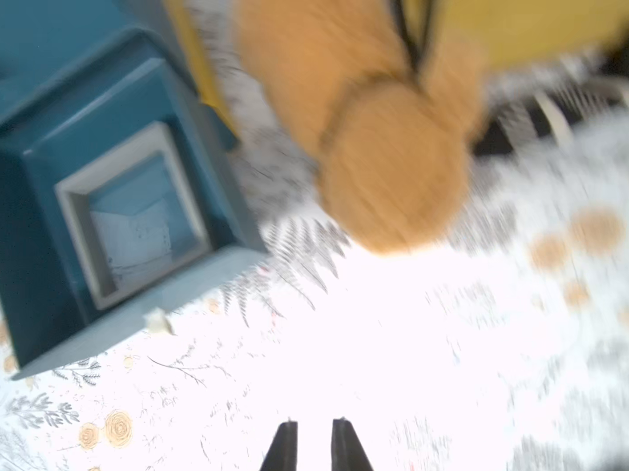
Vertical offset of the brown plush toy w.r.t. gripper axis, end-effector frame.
up: 3.7 inches
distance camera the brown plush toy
approx. 7.8 inches
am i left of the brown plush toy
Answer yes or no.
yes
